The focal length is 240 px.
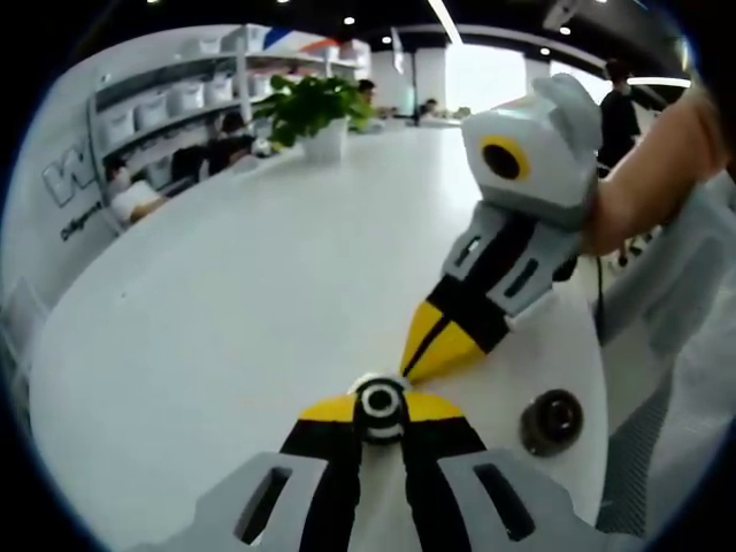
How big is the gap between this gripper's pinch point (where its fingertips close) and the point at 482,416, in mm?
66

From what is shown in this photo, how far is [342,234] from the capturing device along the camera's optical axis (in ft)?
0.98

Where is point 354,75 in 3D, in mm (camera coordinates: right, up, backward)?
(-367, 3552, -3061)

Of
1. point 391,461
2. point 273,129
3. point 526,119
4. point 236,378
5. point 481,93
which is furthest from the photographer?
point 481,93

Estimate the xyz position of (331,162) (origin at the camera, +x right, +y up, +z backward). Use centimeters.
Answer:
(-12.8, 34.6, -63.9)

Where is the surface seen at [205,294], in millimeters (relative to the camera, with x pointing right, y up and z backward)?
(-189, -14, -223)

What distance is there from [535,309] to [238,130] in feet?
7.34

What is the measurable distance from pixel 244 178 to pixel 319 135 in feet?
0.90

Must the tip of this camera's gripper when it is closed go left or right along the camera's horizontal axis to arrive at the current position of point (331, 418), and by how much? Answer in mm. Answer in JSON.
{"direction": "left", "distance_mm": 21}

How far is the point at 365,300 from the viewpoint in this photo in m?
0.21

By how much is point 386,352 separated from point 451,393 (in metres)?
0.05

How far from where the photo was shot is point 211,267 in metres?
0.27

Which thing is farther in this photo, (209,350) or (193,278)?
(193,278)

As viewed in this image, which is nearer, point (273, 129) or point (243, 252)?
point (243, 252)

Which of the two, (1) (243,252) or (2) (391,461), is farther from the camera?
(1) (243,252)

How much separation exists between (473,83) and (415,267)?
5444 mm

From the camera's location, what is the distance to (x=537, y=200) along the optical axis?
10.0 cm

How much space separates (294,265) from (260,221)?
164 mm

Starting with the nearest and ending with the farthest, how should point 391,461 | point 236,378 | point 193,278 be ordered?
point 391,461
point 236,378
point 193,278

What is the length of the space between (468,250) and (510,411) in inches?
4.27

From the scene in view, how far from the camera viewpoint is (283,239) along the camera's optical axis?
298mm

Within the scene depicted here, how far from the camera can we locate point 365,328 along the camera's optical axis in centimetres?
18.3

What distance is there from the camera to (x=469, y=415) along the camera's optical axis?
12.5 cm

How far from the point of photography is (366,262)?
0.815 ft

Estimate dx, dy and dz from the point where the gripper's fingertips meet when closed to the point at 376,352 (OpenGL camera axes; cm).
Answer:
(-0.3, 1.0, -5.1)

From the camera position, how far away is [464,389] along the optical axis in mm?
139

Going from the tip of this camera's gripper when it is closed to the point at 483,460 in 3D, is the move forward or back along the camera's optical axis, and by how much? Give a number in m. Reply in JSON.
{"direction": "back", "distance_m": 0.063}
